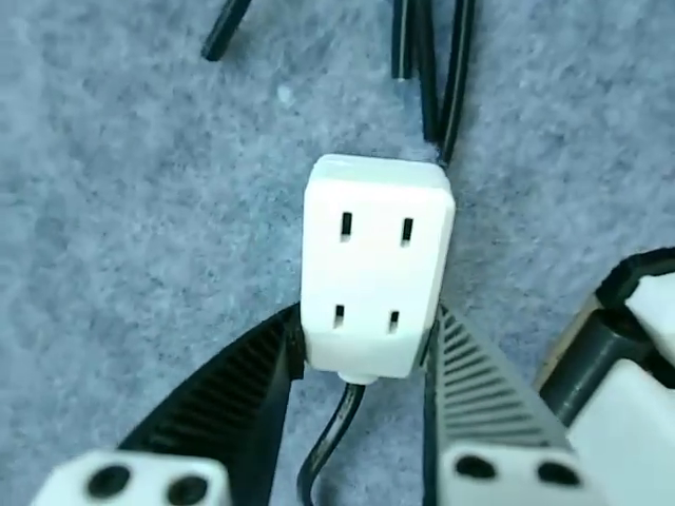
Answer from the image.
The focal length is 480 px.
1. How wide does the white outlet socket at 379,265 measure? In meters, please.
0.031 meters.
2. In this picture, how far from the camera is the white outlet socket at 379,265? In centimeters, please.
10.2 centimeters.
